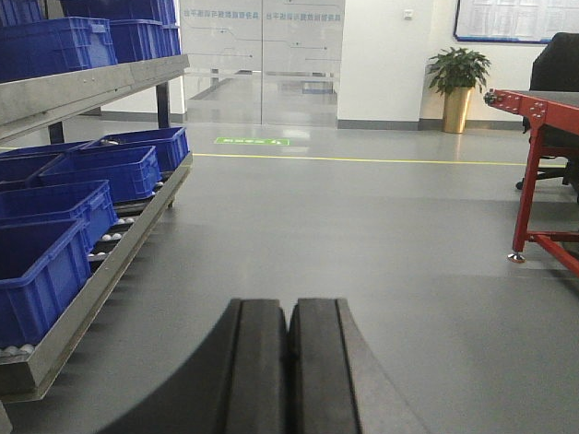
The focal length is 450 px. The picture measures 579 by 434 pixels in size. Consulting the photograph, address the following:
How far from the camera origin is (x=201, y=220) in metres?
2.597

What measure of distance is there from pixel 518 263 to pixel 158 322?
169.1 cm

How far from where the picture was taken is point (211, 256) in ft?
7.218

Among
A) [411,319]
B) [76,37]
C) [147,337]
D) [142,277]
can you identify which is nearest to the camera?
[76,37]

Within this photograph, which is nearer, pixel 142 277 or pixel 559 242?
pixel 142 277

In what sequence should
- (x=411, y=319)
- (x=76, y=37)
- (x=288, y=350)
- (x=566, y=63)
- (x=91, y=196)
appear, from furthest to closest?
(x=566, y=63) > (x=411, y=319) > (x=91, y=196) > (x=76, y=37) > (x=288, y=350)

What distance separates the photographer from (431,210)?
285.6 centimetres

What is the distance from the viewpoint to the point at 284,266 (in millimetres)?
2126

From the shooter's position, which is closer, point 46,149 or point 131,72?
point 131,72

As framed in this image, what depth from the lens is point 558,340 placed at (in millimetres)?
1676

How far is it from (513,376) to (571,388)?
169mm

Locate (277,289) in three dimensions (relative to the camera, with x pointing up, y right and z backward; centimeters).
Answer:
(-31.2, -4.8, -194.4)

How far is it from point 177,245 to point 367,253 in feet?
3.159

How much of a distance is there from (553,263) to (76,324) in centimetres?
210.8

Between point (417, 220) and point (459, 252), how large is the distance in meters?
0.430

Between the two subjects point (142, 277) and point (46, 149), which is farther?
point (46, 149)

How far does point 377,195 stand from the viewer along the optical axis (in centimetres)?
309.8

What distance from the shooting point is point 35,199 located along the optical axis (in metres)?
1.536

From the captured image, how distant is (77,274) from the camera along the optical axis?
1192 millimetres

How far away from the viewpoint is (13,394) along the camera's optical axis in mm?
898

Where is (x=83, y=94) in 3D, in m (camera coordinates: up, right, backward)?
(0.319, -0.535, -1.152)

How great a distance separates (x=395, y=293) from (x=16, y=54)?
5.293 ft

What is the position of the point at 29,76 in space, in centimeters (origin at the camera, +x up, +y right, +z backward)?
(39.4, -72.9, -124.2)
